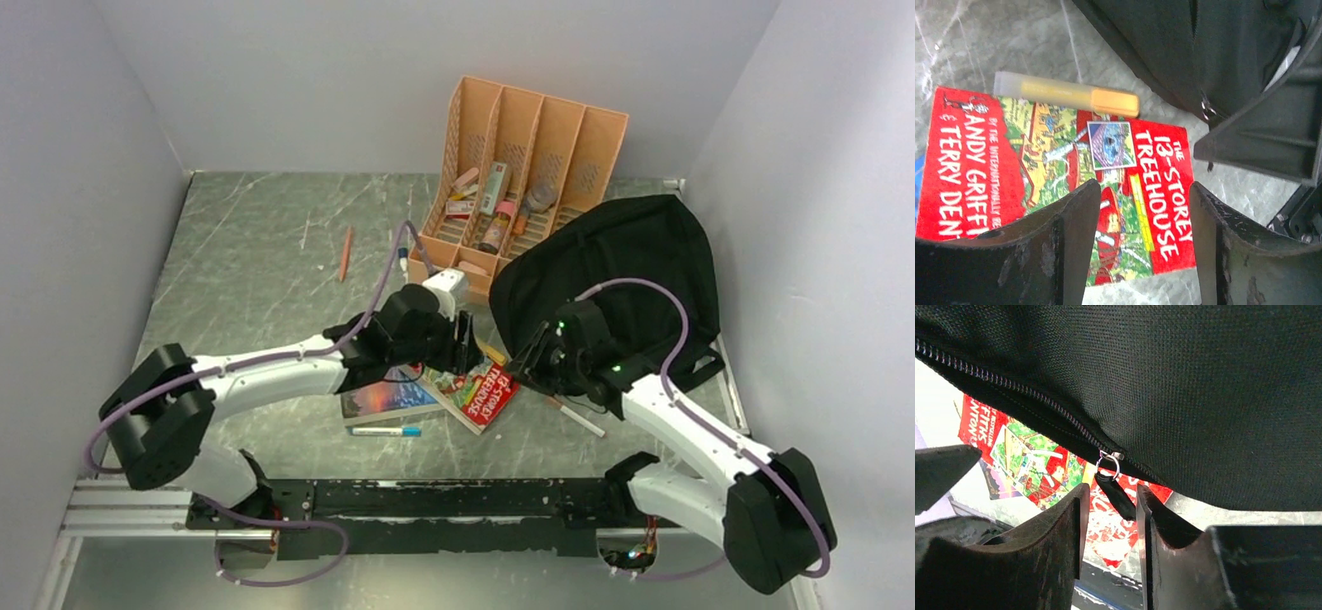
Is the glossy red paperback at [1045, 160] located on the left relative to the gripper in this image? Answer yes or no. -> Yes
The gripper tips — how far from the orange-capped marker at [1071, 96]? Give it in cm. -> Something like 11.5 cm.
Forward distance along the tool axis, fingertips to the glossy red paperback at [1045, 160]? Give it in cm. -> That'd be 3.5 cm.
